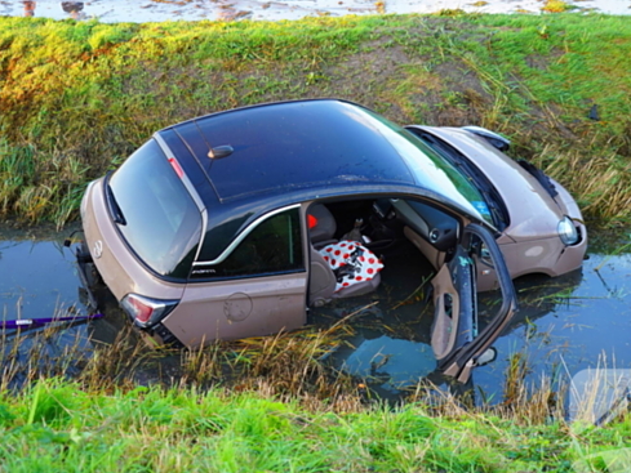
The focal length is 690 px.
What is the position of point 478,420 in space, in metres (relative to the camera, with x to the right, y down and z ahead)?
(0.94, 1.07, 4.05)

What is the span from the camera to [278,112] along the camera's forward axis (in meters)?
5.45

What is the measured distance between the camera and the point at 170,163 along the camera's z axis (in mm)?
4886

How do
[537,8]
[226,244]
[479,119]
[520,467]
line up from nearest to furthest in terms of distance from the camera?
[520,467], [226,244], [479,119], [537,8]

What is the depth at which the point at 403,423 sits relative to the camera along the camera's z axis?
385 cm

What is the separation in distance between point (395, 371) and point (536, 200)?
1.93 meters

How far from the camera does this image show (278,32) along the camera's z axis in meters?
9.21

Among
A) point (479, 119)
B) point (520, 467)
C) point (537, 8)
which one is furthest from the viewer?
point (537, 8)

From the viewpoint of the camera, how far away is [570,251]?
5.70 metres

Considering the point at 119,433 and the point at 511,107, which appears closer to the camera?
the point at 119,433

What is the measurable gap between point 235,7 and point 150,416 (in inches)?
404

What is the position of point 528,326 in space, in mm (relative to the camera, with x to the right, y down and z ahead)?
(1667, 705, 5428)

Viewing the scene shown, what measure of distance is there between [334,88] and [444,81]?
1362 millimetres

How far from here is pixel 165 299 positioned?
4501 mm

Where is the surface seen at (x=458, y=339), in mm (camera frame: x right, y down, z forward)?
(962, 692, 4662)

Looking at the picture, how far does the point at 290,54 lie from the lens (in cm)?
881

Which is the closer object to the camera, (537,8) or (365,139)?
(365,139)

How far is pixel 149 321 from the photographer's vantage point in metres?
4.50

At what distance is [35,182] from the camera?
7.28 m

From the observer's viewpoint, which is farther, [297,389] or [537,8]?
[537,8]

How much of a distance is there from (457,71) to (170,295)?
552cm

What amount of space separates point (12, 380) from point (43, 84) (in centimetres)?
478

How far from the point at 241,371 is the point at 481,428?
1709 mm
